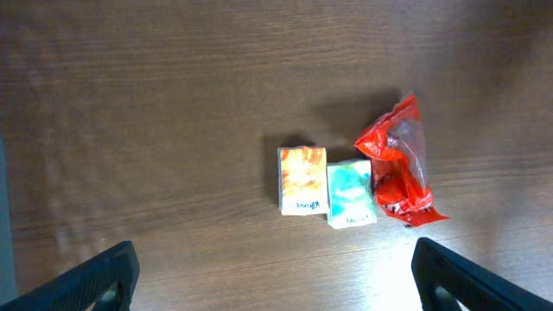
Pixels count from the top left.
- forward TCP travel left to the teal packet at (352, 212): 7 in
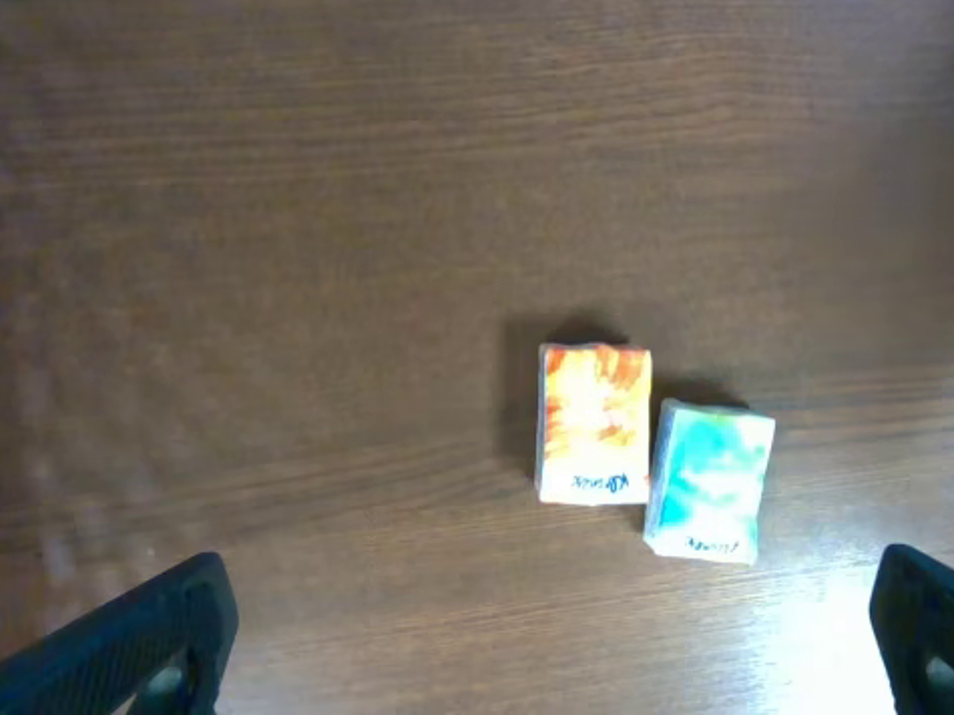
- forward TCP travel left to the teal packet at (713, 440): 8 in
